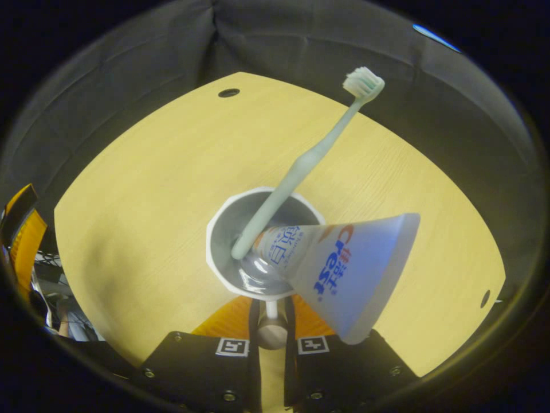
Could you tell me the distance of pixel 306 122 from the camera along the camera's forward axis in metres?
0.351

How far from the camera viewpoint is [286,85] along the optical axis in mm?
424

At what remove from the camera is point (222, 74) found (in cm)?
54.7

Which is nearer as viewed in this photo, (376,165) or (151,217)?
(151,217)

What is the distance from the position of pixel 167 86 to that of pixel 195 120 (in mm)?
440

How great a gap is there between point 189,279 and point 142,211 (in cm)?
16.7

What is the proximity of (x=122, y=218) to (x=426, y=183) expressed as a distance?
2.058 feet

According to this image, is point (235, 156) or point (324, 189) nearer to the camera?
point (324, 189)

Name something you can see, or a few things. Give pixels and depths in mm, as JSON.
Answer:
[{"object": "toothbrush", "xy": [304, 163], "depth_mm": 101}, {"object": "cup", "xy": [217, 241], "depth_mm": 124}]

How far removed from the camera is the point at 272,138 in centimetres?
33.1

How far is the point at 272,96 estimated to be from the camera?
40.1cm

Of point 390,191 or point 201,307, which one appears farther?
point 390,191

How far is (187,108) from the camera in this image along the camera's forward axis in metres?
0.397

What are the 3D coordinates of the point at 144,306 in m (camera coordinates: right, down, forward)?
(-0.216, 0.186, 0.202)

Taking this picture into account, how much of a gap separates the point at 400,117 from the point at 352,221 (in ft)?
0.906

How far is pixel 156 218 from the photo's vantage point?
26.7 centimetres

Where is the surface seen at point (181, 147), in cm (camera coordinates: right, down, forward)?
(-19.4, -14.3, 33.3)

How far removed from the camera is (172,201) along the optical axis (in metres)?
0.280
